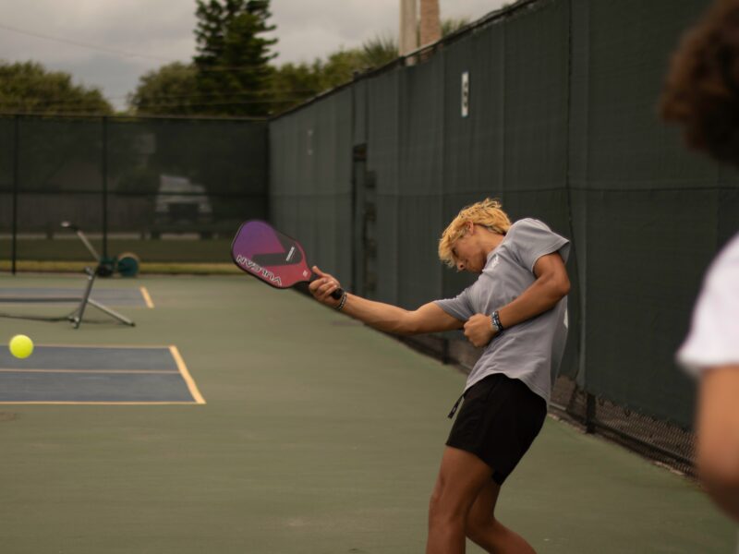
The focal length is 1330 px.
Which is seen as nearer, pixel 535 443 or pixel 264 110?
pixel 535 443

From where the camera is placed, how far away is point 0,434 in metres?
8.41

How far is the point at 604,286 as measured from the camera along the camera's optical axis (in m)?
8.20

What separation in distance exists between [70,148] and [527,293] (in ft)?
75.5

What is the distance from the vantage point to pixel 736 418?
142cm

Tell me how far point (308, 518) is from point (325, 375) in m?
5.47

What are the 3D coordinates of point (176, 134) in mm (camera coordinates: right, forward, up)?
(-3908, 27031, 2896)

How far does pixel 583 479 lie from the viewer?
739cm

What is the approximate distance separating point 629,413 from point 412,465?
4.83 ft

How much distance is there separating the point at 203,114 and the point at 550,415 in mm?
57659

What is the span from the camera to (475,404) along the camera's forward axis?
4.44m

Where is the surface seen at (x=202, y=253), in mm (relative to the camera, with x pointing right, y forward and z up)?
(-3387, 27062, 479)

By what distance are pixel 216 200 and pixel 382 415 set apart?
1811cm

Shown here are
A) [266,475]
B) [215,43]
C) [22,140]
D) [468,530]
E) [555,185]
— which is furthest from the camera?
[215,43]

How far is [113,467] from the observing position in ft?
24.6

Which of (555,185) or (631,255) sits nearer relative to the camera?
(631,255)

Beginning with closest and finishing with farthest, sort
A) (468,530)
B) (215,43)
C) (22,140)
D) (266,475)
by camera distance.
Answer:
(468,530) → (266,475) → (22,140) → (215,43)

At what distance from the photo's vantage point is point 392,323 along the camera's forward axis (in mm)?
4758

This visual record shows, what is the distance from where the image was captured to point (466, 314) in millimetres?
4785

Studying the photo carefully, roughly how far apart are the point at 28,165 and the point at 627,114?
20.0 metres

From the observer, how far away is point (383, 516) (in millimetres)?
6465

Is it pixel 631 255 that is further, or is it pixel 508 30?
pixel 508 30

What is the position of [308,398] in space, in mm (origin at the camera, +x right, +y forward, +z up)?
(-473, 10414, -950)
